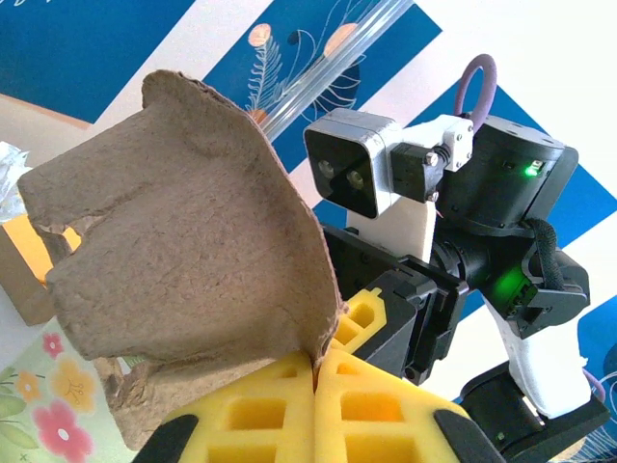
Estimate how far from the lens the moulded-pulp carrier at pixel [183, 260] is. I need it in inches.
~3.8 in.
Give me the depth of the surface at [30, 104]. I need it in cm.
~55.7 cm.
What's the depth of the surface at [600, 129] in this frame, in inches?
~29.5 in.
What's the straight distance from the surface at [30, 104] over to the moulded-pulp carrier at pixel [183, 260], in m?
~0.629 m.
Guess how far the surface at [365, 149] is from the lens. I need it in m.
~0.156 m.
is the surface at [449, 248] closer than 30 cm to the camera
Yes.
